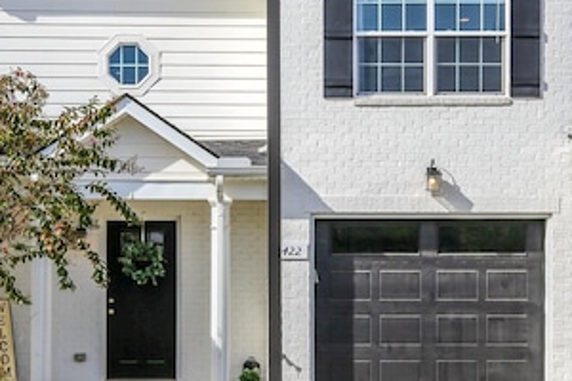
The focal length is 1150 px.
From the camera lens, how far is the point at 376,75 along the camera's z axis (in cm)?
1434

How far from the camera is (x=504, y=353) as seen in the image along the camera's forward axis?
1436cm

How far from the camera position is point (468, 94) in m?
14.3

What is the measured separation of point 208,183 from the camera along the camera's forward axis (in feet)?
45.4

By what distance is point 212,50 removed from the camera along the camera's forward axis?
49.7ft

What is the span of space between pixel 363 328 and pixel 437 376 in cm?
112

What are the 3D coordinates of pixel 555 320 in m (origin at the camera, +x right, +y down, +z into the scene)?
(3.36, 1.63, 14.13)

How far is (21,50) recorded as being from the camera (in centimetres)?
1520

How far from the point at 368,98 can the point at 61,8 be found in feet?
14.0

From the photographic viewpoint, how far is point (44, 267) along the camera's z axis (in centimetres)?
1415

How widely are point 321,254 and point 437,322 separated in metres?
1.70

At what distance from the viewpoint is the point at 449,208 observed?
14.3 m

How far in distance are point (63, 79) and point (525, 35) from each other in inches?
236

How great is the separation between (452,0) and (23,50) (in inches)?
222

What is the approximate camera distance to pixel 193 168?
1384 centimetres

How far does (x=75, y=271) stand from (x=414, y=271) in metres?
4.39

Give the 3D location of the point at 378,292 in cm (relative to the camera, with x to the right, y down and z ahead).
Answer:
(117, 129, 1444)

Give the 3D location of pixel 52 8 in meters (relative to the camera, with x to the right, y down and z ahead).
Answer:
(-3.06, -2.39, 15.20)
